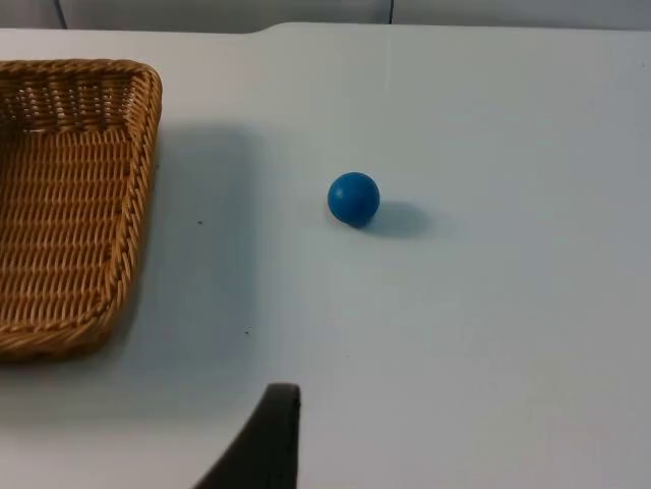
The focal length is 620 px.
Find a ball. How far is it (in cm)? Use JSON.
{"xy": [354, 198], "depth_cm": 50.1}
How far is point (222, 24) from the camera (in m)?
0.78
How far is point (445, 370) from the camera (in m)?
0.44
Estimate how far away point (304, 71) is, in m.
0.68
